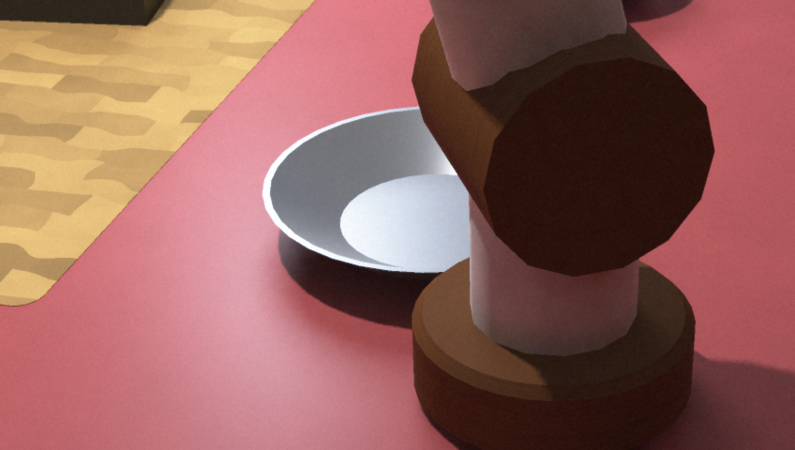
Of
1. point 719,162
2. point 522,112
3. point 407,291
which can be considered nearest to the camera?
point 522,112

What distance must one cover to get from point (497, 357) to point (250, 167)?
0.809 ft

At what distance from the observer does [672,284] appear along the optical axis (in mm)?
669

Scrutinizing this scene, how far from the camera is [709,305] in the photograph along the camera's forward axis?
71.9cm

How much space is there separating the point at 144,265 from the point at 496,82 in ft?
0.803

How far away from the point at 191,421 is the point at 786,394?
0.753 ft

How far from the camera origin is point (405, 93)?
90.3 cm

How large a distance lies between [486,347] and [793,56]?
369 mm

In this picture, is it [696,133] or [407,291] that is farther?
[407,291]

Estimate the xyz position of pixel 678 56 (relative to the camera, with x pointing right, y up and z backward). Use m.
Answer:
(0.152, 0.091, -0.931)

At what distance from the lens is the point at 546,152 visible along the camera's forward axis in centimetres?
56.8

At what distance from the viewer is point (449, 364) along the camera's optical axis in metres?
0.630

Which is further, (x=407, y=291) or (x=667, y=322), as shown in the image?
(x=407, y=291)

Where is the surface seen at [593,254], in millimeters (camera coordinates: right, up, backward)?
(68, -10, -593)

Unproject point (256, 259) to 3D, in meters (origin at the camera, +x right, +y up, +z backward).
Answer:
(-0.063, -0.015, -0.762)

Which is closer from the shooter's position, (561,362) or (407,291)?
(561,362)

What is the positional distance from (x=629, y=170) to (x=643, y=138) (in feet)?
0.040

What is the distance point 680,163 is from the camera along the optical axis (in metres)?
0.584

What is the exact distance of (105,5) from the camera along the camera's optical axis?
98.7 cm

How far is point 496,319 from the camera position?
2.075 ft

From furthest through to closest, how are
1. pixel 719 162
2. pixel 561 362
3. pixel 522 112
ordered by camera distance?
pixel 719 162 → pixel 561 362 → pixel 522 112

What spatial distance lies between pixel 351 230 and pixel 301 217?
2.5 centimetres

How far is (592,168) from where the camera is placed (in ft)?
1.889
